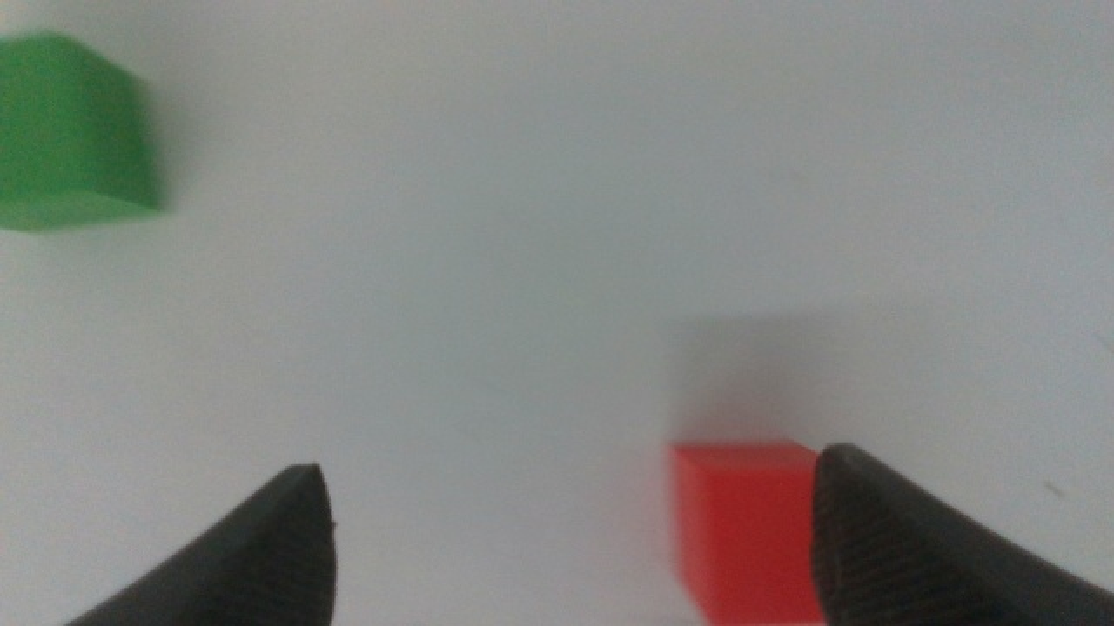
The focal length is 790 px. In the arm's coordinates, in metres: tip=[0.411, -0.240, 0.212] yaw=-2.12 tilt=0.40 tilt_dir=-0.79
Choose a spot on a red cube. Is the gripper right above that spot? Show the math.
Red cube: at (744, 484)
Going straight down, the gripper lands at: (523, 406)
Gap right in the picture ~ 0.061 m
Gap up in the picture ~ -0.019 m
Picture right, in the arm's axes = (cos(yaw), sin(yaw)) = (cos(-2.12), sin(-2.12)) = (-0.522, -0.853)
Picture up, in the arm's axes = (-sin(yaw), cos(yaw)) = (0.853, -0.522)
Move = gap right * picture right + gap up * picture up = 0.061 * (-0.522, -0.853) + (-0.019) * (0.853, -0.522) = (-0.048, -0.042) m
Goal = tip + move = (0.411, -0.240) + (-0.048, -0.042) = (0.363, -0.282) m
Length of the move = sqrt((-0.048)**2 + (-0.042)**2) = 0.064 m
Lined up (within 0.02 m)? 0.064 >= 0.02, so no
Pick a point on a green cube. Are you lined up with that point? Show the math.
Green cube: at (75, 148)
Going straight down, the gripper lands at: (523, 406)
Gap right in the picture ~ -0.141 m
Gap up in the picture ~ 0.090 m
Picture right, in the arm's axes = (cos(yaw), sin(yaw)) = (cos(-2.12), sin(-2.12)) = (-0.522, -0.853)
Picture up, in the arm's axes = (-sin(yaw), cos(yaw)) = (0.853, -0.522)
Move = gap right * picture right + gap up * picture up = -0.141 * (-0.522, -0.853) + 0.090 * (0.853, -0.522) = (0.150, 0.073) m
Goal = tip + move = (0.411, -0.240) + (0.150, 0.073) = (0.561, -0.167) m
Length of the move = sqrt(0.150**2 + 0.073**2) = 0.167 m
Lined up (within 0.02 m)? 0.167 >= 0.02, so no
